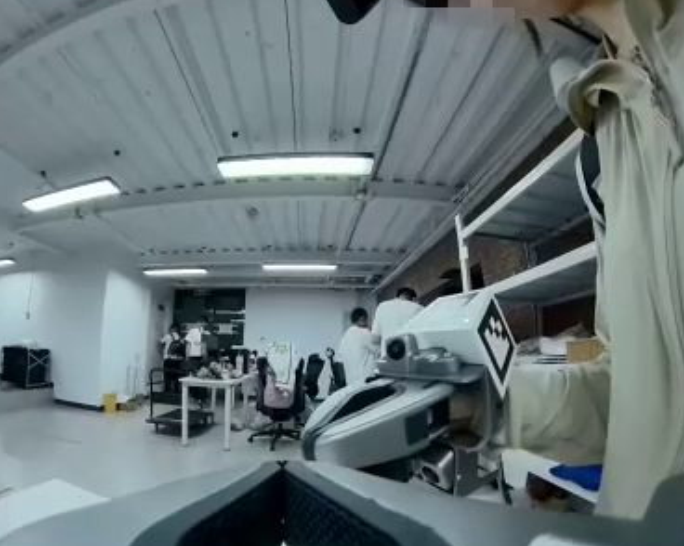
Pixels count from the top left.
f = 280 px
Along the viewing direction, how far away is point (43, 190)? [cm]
209.4 cm or so.
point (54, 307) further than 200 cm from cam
yep
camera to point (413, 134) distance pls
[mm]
Point (413, 134) sits about 2446 mm away.
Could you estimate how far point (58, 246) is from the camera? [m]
Roughly 3.259 m.
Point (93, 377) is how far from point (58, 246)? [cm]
230.7 cm or so.
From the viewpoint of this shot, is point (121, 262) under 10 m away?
yep
